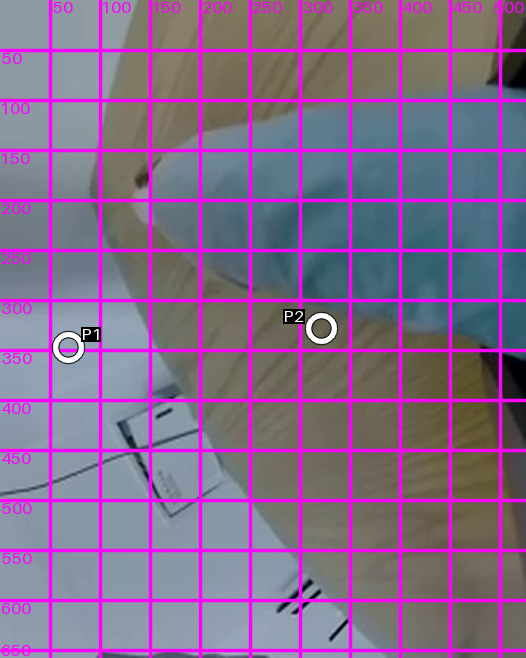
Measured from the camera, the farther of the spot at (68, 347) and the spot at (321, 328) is the spot at (68, 347).
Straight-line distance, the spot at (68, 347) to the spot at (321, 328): 66.6 cm.
